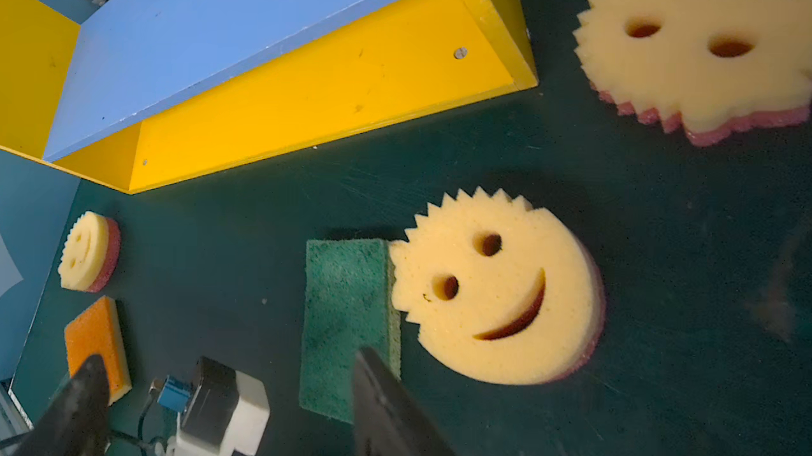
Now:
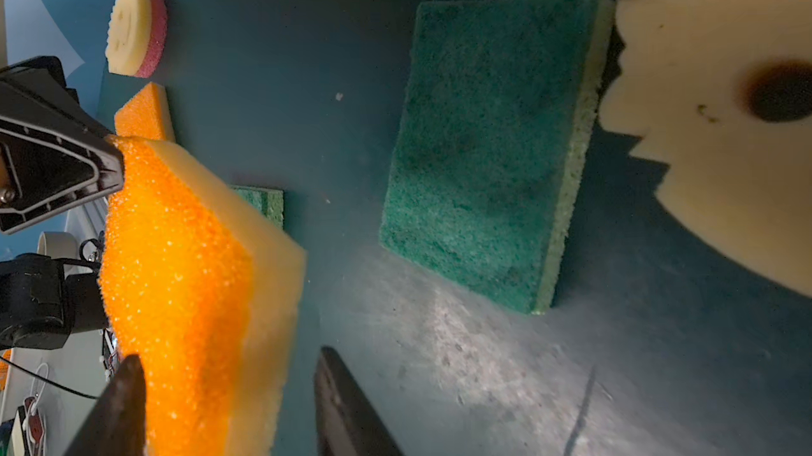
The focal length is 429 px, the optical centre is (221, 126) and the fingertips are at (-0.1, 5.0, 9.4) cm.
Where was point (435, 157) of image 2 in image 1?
[326, 336]
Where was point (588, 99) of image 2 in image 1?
[390, 295]
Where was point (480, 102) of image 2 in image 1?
[345, 299]
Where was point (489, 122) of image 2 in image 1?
[350, 311]
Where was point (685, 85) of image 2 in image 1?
[417, 285]
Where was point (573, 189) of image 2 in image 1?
[397, 348]
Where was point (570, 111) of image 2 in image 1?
[385, 302]
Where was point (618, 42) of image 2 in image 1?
[393, 265]
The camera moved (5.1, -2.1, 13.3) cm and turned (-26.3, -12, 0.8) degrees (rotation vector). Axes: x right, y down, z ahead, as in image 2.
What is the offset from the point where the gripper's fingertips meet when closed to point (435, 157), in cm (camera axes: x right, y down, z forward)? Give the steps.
Match in image 1: (326, 336)
Lens distortion: small, but non-square pixels can throw off triangulation
Estimated depth ≈ 19.6 cm
Right of the camera = (x - centre x) · depth / focal length = (435 - 221) · 19.6 / 429 = 9.8 cm
Down from the camera = (y - centre y) · depth / focal length = (157 - 126) · 19.6 / 429 = 1.4 cm
Offset = (right, down, depth) - fingertips = (9.8, 1.4, 19.6) - (-0.1, 5.0, 9.4) = (9.9, -3.6, 10.2) cm
Would the fingertips close on that exact spot? no
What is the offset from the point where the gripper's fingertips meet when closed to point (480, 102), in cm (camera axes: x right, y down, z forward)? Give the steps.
Match in image 1: (345, 299)
Lens distortion: small
Corrected for the turn = (345, 299) rotated by (26.3, 12, -0.8) degrees = (439, 96)
Parallax in x = 439 - 480 = -41 px
Pixels from centre = 439 - 221 = 218 px
Depth = (focal length · move right - pixels from centre · move ahead) / parallax = (429 · 5.1 - 218 · 13.3) / (-41) = (2187.9 - 2899.4) / (-41) = -711.5 / (-41) = 17.4 cm
Right of the camera = (x - centre x) · depth / focal length = (480 - 221) · 17.4 / 429 = 10.5 cm
Down from the camera = (y - centre y) · depth / focal length = (102 - 126) · 17.4 / 429 = -1.0 cm
Offset = (right, down, depth) - fingertips = (10.5, -1.0, 17.4) - (-0.1, 5.0, 9.4) = (10.6, -6.0, 8.0) cm
Would the fingertips close on that exact spot? no
